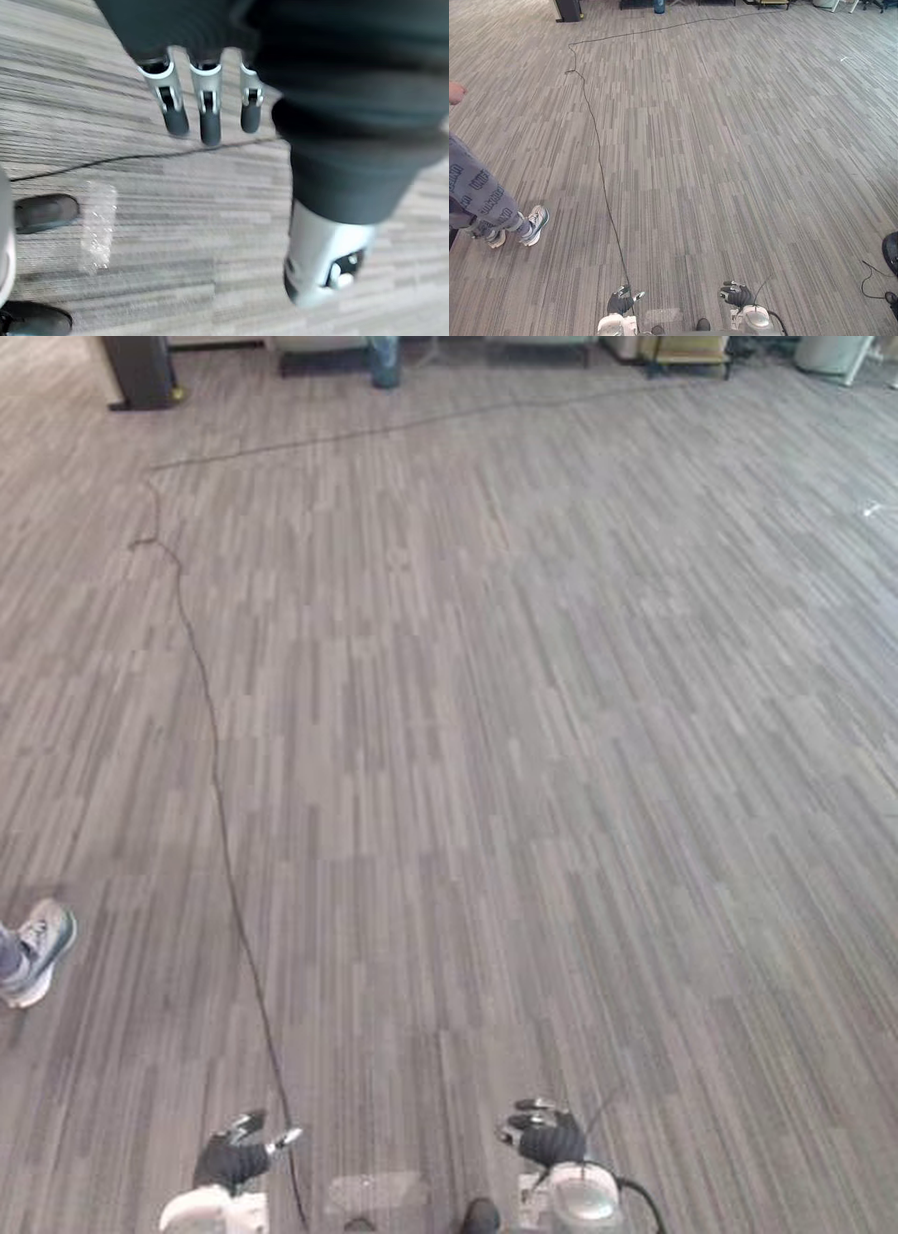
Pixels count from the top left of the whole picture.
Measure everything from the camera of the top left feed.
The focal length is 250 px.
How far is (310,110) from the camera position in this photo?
6.0 centimetres

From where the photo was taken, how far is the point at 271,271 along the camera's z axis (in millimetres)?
697

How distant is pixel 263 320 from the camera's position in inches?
26.33

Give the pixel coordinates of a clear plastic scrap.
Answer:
[97, 225]

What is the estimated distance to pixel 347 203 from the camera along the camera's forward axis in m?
0.06

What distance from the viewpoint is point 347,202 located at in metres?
0.06

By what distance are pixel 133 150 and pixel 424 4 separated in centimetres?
59.5

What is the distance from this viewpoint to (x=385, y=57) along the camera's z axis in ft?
0.16

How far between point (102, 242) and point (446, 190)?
143.4 cm

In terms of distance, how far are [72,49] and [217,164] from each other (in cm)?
40.1

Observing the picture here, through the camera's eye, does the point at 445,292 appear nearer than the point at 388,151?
No

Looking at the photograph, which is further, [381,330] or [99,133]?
[381,330]

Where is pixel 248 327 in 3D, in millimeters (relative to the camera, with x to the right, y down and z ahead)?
(65, 426, 649)

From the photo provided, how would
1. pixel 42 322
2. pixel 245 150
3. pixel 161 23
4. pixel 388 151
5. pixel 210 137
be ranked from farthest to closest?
1. pixel 245 150
2. pixel 42 322
3. pixel 210 137
4. pixel 161 23
5. pixel 388 151

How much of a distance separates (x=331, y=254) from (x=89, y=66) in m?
0.64

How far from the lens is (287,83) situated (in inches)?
2.44

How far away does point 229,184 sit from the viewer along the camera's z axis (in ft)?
2.21

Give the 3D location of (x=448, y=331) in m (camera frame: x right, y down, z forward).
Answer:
(1.005, 0.734, 1.038)
